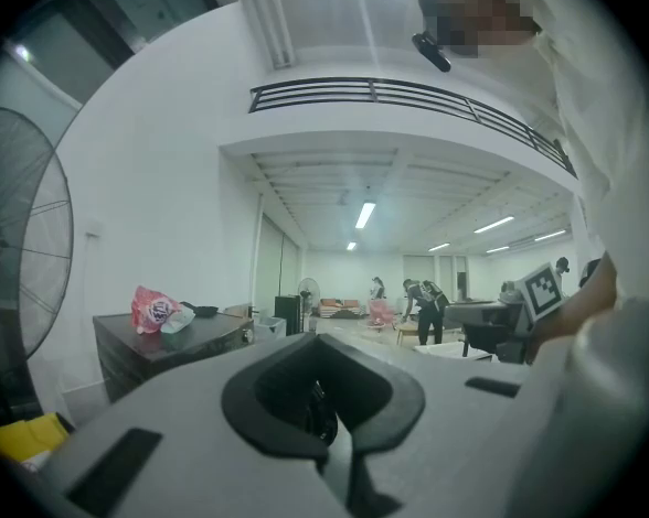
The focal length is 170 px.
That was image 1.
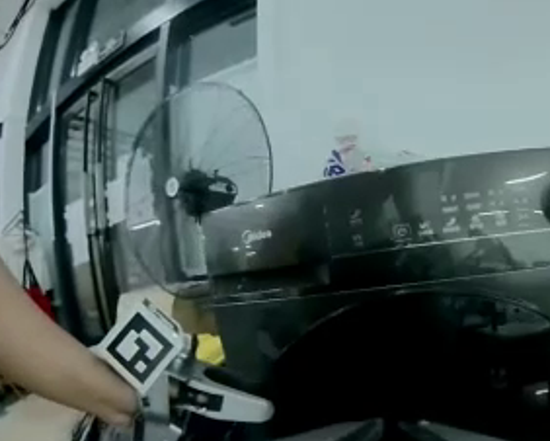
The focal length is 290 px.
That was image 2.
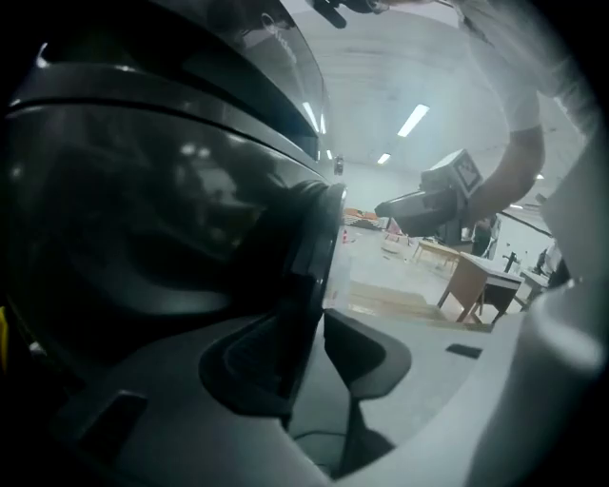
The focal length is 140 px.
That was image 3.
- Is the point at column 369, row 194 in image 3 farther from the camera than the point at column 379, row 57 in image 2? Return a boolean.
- True
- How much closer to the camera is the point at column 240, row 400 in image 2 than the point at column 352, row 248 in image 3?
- 2.88 m
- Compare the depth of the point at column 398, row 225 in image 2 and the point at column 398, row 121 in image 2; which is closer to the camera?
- The point at column 398, row 225 in image 2
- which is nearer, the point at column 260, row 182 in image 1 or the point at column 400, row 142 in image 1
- The point at column 400, row 142 in image 1
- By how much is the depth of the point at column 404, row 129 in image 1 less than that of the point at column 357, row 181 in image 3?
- 4.48 m
